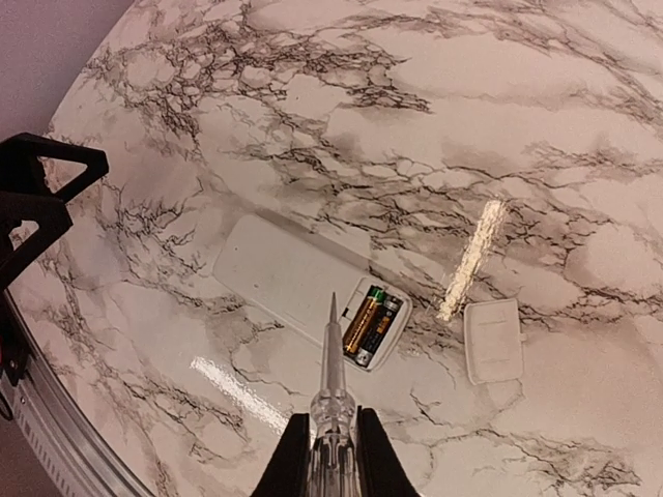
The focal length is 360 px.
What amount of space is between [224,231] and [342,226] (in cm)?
9.4

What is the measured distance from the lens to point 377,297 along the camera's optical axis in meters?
0.208

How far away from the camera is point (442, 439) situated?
0.615 feet

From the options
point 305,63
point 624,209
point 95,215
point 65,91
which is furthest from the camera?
point 65,91

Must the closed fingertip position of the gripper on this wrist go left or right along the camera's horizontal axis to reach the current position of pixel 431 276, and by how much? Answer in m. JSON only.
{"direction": "right", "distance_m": 0.065}

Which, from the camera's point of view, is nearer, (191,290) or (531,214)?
(531,214)

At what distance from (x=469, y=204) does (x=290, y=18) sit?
25.9 centimetres

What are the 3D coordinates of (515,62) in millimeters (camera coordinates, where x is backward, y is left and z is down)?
(-230, -152, -146)

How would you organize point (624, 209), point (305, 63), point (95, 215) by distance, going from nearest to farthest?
1. point (624, 209)
2. point (305, 63)
3. point (95, 215)

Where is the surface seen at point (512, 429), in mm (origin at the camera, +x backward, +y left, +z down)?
(-176, -114, 111)

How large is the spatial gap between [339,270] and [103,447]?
28.6cm

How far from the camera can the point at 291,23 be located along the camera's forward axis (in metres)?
0.309

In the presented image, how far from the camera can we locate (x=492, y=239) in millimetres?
208

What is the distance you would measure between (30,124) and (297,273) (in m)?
0.598

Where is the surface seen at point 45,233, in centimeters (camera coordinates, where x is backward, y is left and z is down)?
(-13.3, 13.1, -0.6)

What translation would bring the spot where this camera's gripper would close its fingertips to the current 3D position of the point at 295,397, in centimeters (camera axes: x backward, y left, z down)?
(-12.7, 2.1, 4.8)

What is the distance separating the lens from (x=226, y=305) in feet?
0.829

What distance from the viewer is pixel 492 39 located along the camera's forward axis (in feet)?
0.788

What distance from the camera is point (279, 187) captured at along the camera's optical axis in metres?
0.263

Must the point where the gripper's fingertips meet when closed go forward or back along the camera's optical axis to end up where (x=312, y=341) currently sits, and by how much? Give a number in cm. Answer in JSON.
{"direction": "forward", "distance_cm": 12.0}

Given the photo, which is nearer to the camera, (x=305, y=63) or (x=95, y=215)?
(x=305, y=63)

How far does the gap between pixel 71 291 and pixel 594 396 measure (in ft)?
1.520

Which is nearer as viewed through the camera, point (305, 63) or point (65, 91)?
point (305, 63)

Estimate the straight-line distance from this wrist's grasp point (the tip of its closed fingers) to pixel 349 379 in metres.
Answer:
0.125

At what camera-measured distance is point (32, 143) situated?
0.178 m

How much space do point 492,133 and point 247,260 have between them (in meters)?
0.192

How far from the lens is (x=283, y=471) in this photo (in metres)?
0.064
